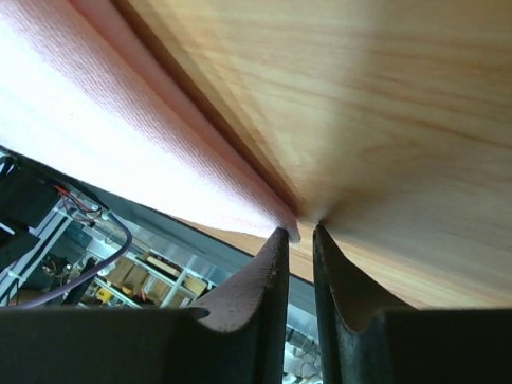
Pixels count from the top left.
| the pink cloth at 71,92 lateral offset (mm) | left: 54 |
